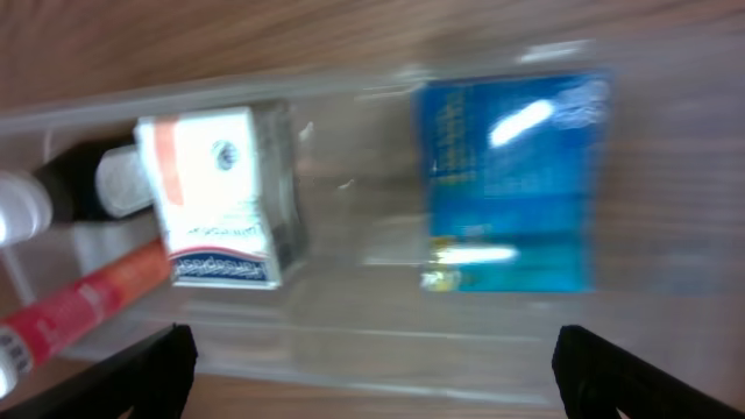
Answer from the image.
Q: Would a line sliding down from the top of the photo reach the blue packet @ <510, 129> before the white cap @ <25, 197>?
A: yes
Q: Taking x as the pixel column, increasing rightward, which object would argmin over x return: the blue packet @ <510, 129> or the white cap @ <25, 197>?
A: the white cap
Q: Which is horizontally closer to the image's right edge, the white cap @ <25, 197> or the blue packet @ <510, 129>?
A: the blue packet
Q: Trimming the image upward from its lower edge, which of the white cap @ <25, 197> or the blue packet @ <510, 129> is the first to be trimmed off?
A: the white cap
